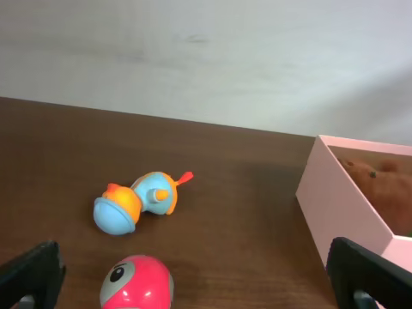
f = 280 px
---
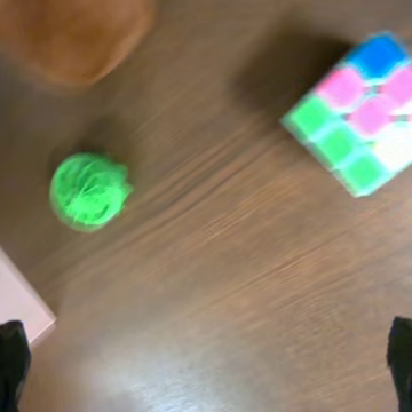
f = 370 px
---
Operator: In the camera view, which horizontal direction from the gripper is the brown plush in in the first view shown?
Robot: right
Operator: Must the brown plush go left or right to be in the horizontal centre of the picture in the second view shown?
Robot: right
